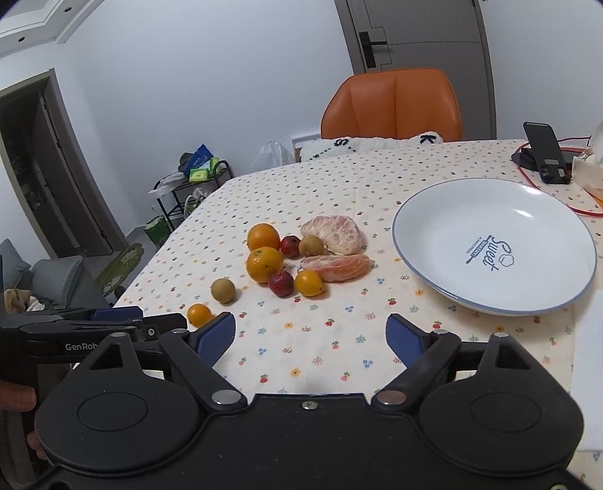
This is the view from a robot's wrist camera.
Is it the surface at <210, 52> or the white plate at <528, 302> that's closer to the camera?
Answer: The white plate at <528, 302>
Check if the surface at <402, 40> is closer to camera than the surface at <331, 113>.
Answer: Nope
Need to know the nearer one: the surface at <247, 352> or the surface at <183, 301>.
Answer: The surface at <247, 352>
